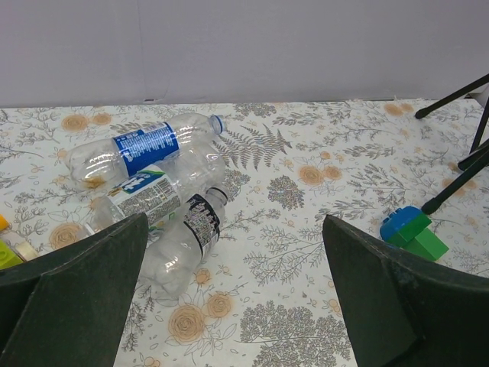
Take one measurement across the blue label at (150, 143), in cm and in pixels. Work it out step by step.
Actual span ≈ 7.6 cm
Edge pixels: (123, 156), (175, 133)
Span in the image = √((175 - 123)² + (156 - 133)²) = 57 px
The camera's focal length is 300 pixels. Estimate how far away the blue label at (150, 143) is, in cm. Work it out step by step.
Depth = focal length · actual span / span in the image = 300 · 7.6 / 57 = 40.0 cm
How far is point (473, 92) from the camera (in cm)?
72.8
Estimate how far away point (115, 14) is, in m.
0.409
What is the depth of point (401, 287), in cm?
8.0
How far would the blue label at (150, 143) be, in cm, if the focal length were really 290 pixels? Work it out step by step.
Depth = focal length · actual span / span in the image = 290 · 7.6 / 57 = 38.7 cm
